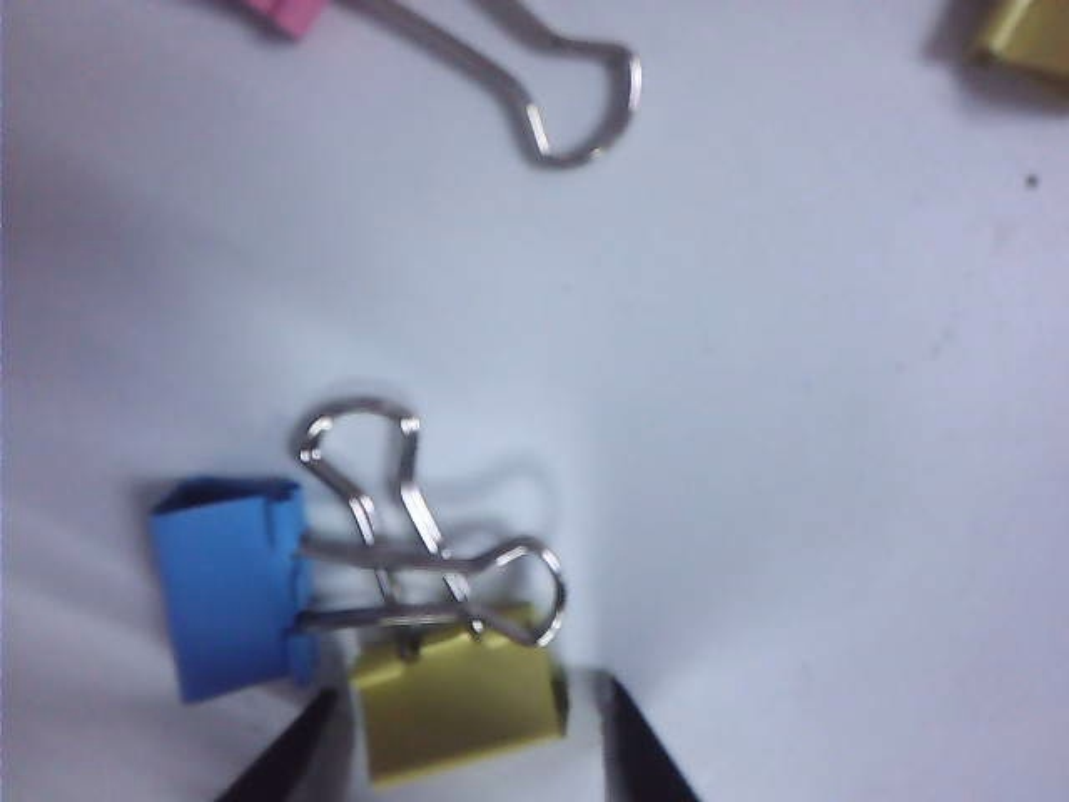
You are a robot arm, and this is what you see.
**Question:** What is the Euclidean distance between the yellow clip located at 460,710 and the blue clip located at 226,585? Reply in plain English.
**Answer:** The segment joining the yellow clip located at 460,710 and the blue clip located at 226,585 has a length of 3 centimetres.

